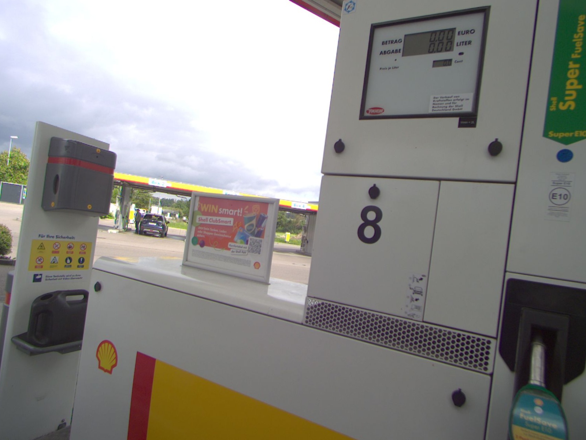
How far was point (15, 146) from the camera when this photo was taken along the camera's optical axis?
47.2 metres

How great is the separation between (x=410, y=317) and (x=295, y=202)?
17525mm

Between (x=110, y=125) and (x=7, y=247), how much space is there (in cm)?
828

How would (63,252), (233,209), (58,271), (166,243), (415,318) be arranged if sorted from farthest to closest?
1. (166,243)
2. (63,252)
3. (415,318)
4. (58,271)
5. (233,209)

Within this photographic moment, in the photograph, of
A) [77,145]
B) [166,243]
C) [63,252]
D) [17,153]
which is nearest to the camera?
[77,145]

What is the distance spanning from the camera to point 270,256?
2328 centimetres

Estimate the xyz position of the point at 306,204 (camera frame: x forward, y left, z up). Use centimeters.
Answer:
(2602, -95, 106)

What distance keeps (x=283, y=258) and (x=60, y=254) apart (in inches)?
525

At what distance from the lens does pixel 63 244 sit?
45.9 ft

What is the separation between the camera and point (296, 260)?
2283 cm

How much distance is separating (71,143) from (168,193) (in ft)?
83.9

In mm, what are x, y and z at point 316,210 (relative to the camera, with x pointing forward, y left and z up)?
(26216, -1720, 652)

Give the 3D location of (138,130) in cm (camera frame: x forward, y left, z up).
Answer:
(206, 89, 50)

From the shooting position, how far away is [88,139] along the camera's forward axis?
2109 mm

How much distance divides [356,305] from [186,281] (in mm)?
4274

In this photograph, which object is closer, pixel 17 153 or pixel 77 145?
pixel 77 145

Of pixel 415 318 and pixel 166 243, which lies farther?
pixel 166 243

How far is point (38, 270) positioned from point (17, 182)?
50248mm

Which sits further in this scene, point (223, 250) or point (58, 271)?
point (223, 250)

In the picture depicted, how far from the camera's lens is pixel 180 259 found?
591 inches

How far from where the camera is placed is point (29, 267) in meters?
7.77

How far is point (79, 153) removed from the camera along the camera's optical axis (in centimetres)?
189

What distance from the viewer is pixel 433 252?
27.7 m
